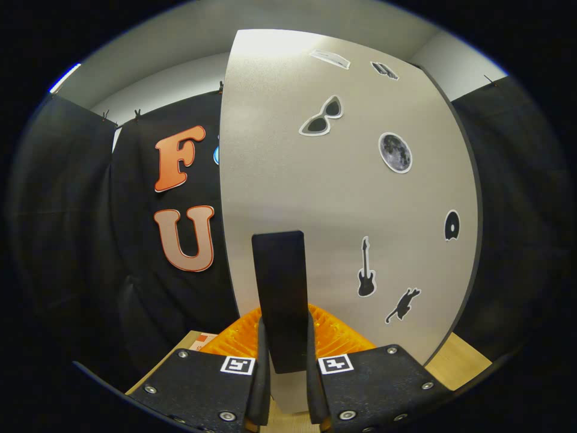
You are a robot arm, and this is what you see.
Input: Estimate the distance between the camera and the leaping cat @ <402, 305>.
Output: 17.6 cm.
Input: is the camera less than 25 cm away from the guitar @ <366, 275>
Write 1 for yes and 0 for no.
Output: 1
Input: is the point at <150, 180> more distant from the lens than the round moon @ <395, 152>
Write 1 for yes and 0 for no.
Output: 1
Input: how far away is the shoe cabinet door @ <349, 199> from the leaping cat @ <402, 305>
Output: 15.3 cm.
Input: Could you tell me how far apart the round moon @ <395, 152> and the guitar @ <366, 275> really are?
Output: 14.6 cm.
